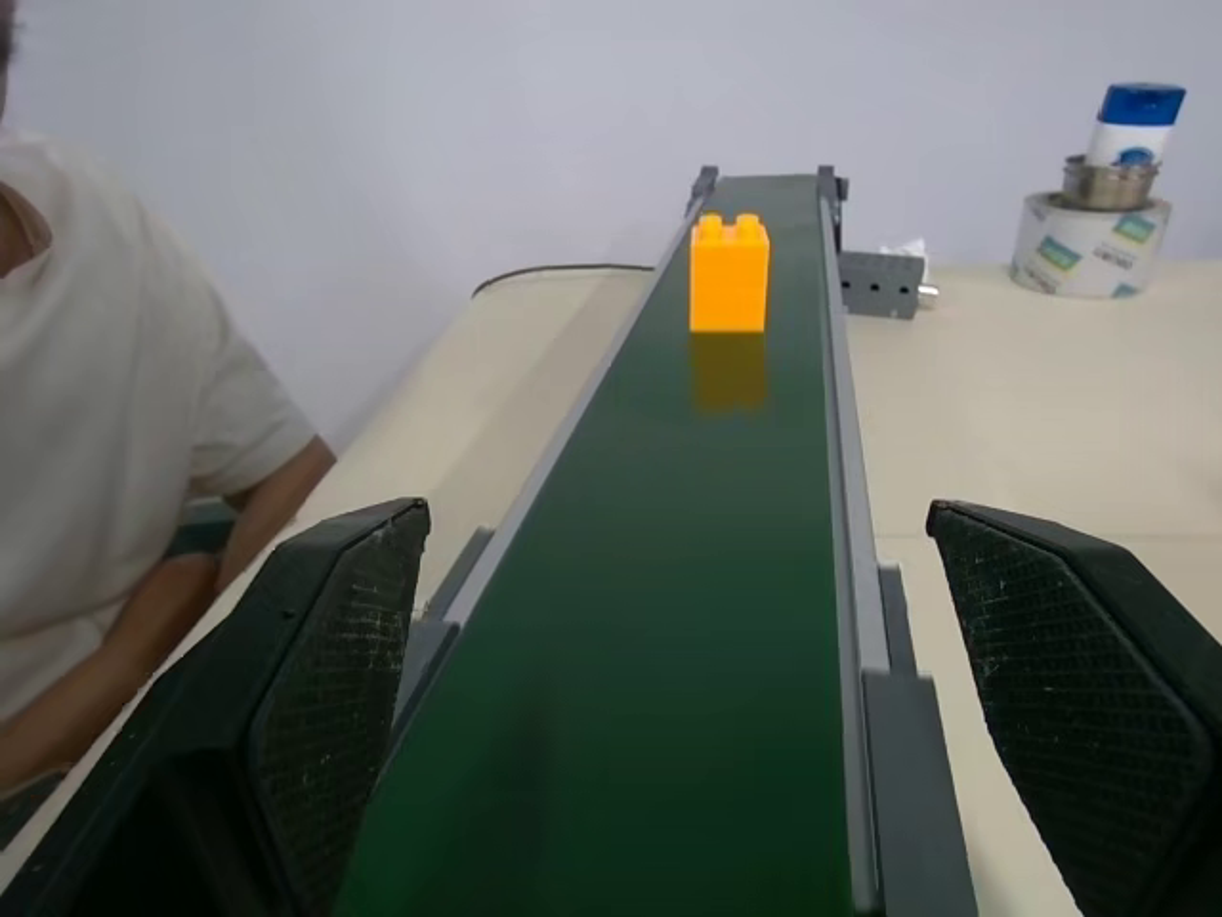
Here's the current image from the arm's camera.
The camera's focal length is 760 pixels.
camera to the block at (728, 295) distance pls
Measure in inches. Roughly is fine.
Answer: 11
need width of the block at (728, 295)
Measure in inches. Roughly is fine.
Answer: 1
